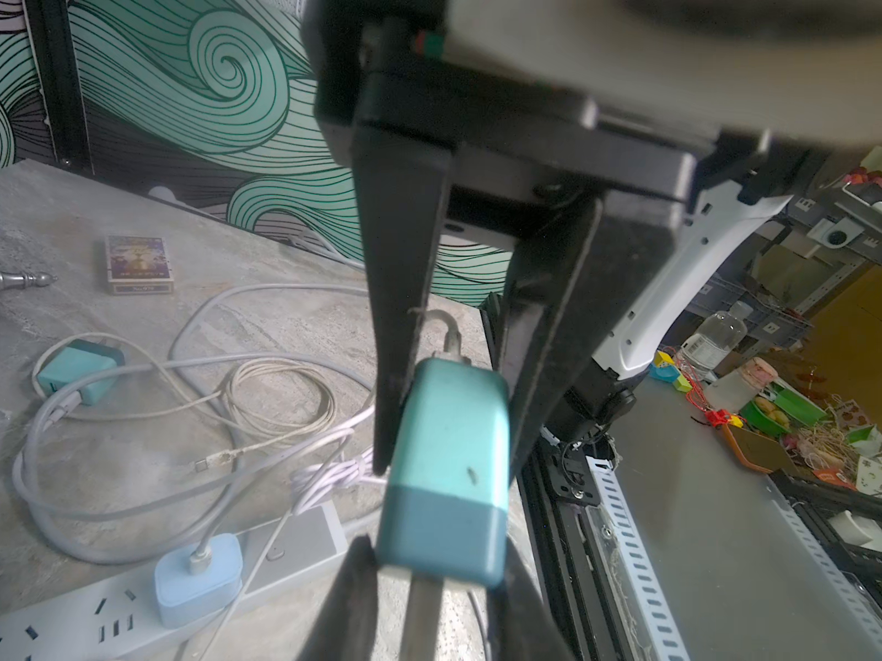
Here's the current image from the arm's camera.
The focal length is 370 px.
(1) If this picture were rotated 180 degrees, would the power strip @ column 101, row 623 end up to the left or right of the blue charger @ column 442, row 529?
Options: right | left
Solution: right
(2) Would panning the wrist camera slightly right bring the power strip nearer the image centre?
Options: yes | no
Solution: no
(3) If the power strip and the blue charger swapped places, would the power strip end up closer to the camera than it is now?
Options: no | yes
Solution: yes
